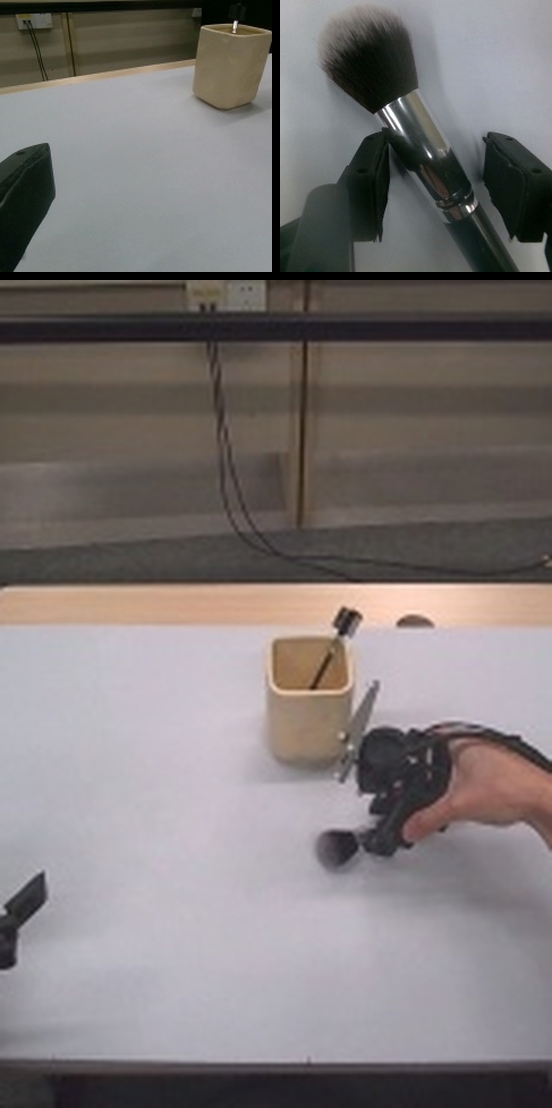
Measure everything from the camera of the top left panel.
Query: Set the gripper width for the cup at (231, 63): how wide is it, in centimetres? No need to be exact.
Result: Roughly 10 cm
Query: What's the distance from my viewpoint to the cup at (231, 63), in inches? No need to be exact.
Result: Roughly 13 in
